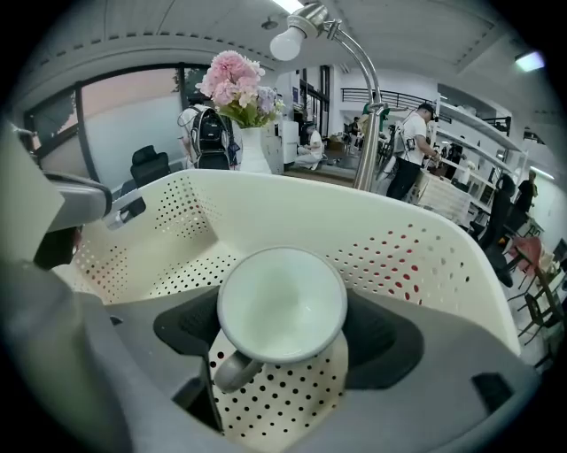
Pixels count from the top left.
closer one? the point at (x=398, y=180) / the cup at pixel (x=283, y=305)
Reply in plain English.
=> The cup at pixel (x=283, y=305) is nearer.
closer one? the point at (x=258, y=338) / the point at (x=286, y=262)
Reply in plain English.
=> The point at (x=258, y=338) is nearer.
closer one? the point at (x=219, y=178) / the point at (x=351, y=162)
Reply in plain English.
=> The point at (x=219, y=178) is nearer.
